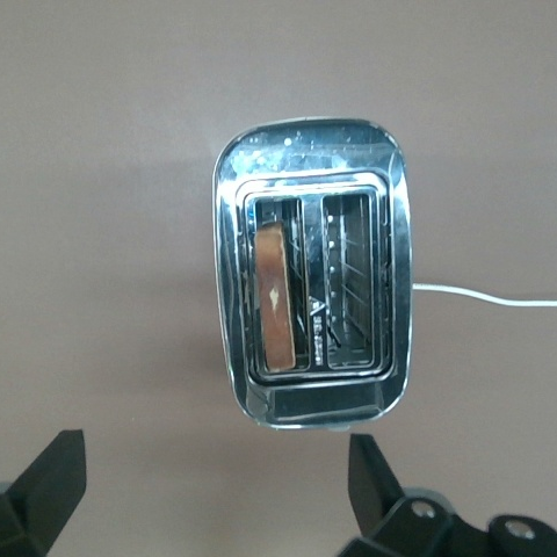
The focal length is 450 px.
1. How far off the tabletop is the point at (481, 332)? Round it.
0 cm.
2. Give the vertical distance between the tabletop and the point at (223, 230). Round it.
18 cm.
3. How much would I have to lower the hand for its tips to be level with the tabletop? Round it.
38 cm.
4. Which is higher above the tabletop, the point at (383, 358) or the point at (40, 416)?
The point at (383, 358).
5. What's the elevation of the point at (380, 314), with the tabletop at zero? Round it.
18 cm.
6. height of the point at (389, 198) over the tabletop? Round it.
19 cm.
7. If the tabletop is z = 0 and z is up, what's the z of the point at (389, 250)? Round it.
18 cm.
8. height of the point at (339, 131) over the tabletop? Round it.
18 cm.
